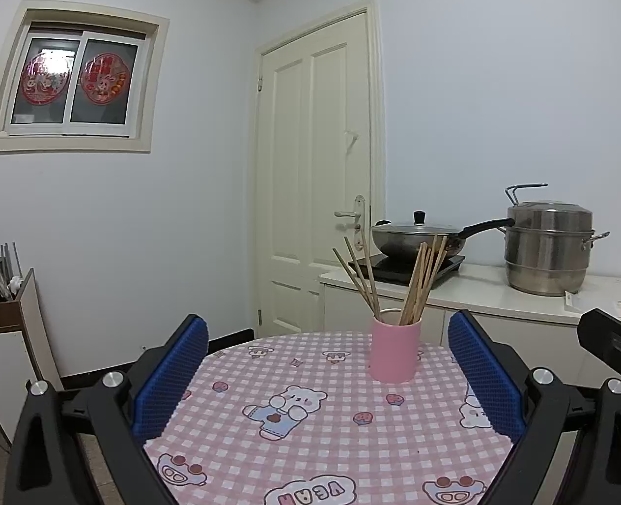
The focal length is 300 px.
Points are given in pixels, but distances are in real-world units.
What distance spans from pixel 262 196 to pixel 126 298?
1.02m

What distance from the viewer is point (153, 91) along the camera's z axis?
1372 millimetres

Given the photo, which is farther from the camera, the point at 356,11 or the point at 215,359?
the point at 356,11

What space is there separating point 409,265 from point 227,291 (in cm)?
136.0

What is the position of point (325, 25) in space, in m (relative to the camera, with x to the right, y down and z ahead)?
(0.065, -1.259, 1.357)

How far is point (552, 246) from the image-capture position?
1.920ft

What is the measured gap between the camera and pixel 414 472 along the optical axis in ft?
0.85

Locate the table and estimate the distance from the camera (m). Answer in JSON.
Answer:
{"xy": [317, 456], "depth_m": 0.302}

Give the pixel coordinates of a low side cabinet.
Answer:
[2, 333]

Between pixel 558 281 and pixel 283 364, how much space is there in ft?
2.25

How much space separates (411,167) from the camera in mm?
1174

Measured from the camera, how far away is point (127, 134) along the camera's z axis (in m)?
1.39

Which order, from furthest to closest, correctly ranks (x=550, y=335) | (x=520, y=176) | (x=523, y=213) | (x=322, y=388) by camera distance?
(x=520, y=176), (x=523, y=213), (x=550, y=335), (x=322, y=388)

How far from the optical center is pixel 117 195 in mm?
1344

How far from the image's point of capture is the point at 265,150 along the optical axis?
178.2 cm

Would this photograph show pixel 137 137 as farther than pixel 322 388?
Yes

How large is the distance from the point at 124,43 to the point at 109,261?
1.26 metres

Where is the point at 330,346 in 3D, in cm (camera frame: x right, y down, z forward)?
(4.0, 19.3, 60.3)

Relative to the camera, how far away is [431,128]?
108.4cm
